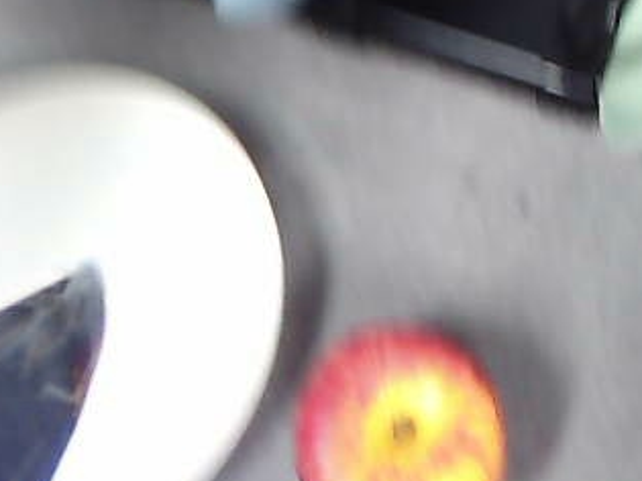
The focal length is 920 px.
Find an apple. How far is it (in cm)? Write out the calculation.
Pixel: (398, 416)
Edge pixels: (296, 437), (504, 437)
Size in pixels = 504 - 296 = 208 px
Actual size: about 6.5 cm
Distance from the camera = focal length * actual size / size in pixels = 920 * 6.5 / 208 = 28.8 cm
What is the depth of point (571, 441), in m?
0.334
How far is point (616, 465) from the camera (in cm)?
32.9
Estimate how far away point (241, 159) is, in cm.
37.8
